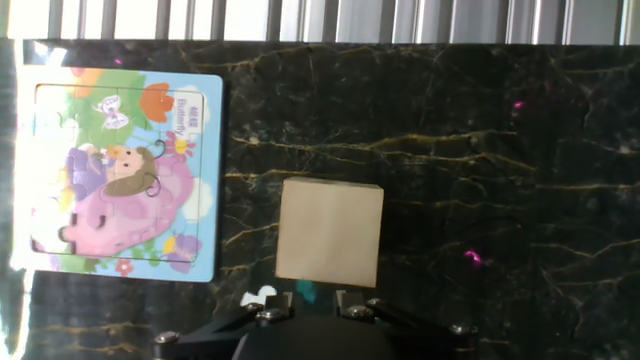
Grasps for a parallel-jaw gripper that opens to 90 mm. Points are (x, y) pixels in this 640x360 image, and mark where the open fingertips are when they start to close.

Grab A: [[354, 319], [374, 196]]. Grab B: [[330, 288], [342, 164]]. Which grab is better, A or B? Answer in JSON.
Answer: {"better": "B", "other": "finger_hits_object"}

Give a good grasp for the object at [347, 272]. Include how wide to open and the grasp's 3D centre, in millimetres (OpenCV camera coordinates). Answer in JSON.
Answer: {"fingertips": [[267, 221], [393, 231]], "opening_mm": 82, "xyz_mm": [5, 33, 294]}

